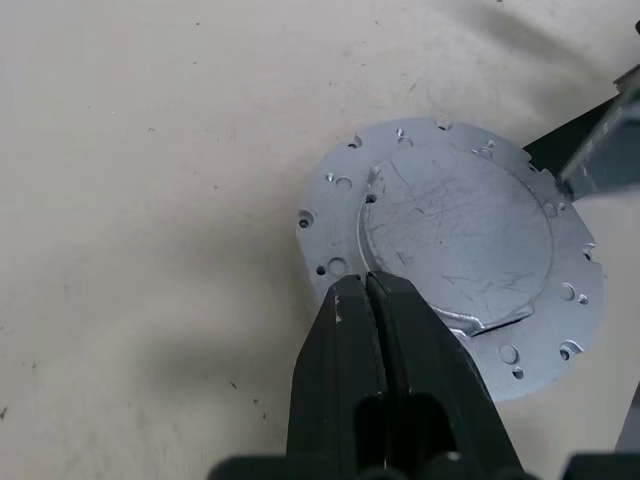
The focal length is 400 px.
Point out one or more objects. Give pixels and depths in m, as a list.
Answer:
- lid (454, 235): 0.114 m

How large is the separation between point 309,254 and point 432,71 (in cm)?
12.6

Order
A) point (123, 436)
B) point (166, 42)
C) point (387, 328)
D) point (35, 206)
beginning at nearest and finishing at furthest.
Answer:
point (387, 328)
point (123, 436)
point (35, 206)
point (166, 42)

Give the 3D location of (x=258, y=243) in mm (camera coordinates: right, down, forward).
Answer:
(-21, 0, 134)

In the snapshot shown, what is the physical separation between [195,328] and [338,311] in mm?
61

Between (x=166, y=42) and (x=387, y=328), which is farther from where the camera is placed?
(x=166, y=42)

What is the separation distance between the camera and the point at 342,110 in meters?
0.166

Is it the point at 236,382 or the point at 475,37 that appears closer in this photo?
the point at 236,382

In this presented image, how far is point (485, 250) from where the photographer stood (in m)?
0.113

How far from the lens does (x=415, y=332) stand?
7.0 centimetres

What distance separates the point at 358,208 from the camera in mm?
121

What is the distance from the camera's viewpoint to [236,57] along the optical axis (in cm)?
16.7

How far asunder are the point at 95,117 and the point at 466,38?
17.9 centimetres

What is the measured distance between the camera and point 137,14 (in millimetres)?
168

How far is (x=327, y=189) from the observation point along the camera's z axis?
123mm

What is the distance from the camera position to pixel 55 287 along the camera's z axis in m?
0.118

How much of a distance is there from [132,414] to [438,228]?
0.101 m

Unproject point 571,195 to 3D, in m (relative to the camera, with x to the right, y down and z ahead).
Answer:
(0.088, -0.017, 0.136)
